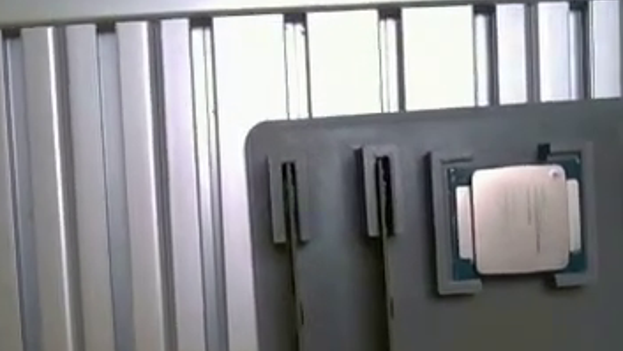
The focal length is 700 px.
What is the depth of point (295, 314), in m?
0.287
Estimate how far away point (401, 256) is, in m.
0.287
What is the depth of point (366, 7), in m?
0.292
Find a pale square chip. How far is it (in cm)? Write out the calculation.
Pixel: (523, 210)
Edge pixels: (522, 166), (528, 271)
Span in the image = √((528 - 522)² + (271 - 166)²) = 105 px
True span ≈ 4.2 cm
Distance from the camera = focal length · true span / span in the image = 700 · 4.2 / 105 = 28.0 cm
